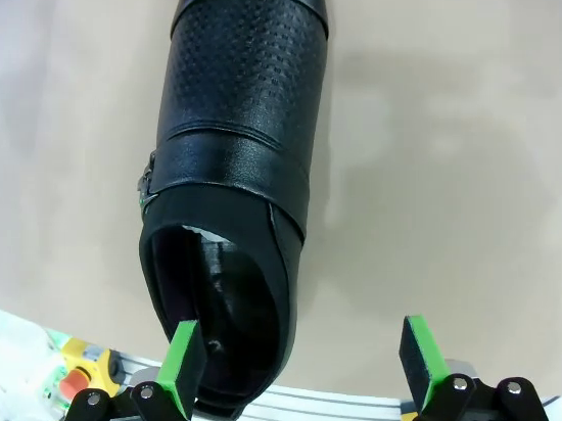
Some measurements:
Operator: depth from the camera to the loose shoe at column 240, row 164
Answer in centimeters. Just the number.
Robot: 13.7
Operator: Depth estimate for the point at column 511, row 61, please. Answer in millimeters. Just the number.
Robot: 173
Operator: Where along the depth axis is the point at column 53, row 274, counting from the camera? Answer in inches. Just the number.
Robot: 11.1
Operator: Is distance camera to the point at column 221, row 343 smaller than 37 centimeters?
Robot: yes
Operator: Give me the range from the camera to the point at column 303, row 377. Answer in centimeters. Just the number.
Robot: 26.6
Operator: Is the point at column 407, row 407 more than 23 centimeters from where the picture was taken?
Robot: yes
